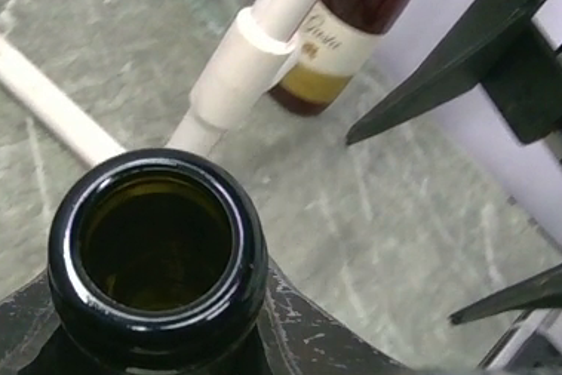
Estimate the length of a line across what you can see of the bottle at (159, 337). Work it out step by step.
True size ≈ 2.6 cm
Edge pixels: (70, 337), (246, 337)
Size in the image = 246 - 70 = 176 px
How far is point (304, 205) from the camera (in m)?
0.518
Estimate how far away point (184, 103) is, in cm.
53.7
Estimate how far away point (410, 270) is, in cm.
52.3
